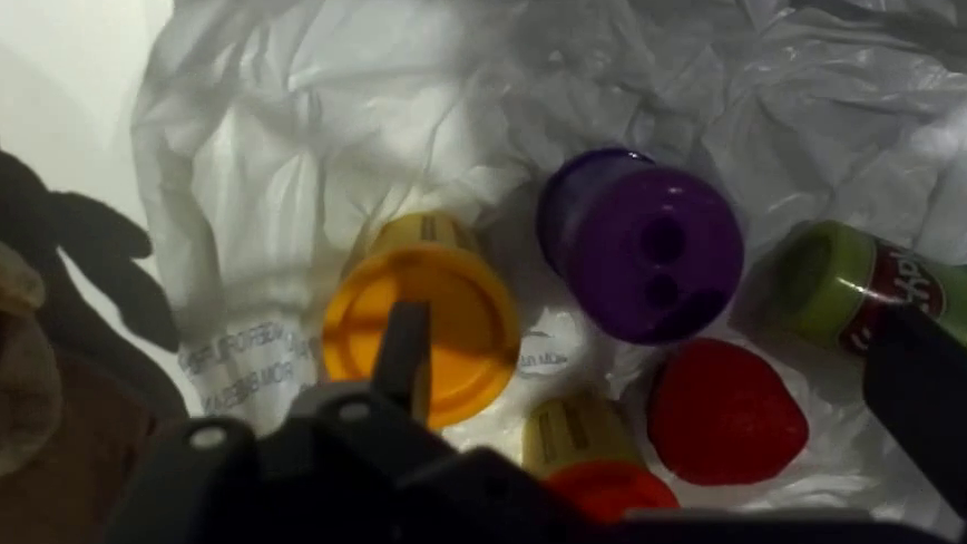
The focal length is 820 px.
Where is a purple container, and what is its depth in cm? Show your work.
Location: (657, 251)
Opposite edges: (572, 292), (712, 187)
Apparent span = sqrt((712 - 572)**2 + (292 - 187)**2) = 175 px
True span ~ 4.3 cm
Distance from the camera = focal length * true span / apparent span = 820 * 4.3 / 175 = 20.1 cm
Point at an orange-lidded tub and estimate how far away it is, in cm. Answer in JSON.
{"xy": [478, 302], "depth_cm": 21.0}
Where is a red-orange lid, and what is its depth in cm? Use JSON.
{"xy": [614, 492], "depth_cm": 23.0}
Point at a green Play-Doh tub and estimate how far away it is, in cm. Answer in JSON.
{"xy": [812, 275], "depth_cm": 24.2}
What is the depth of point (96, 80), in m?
0.239
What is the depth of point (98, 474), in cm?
23.3
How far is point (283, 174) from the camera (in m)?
0.216
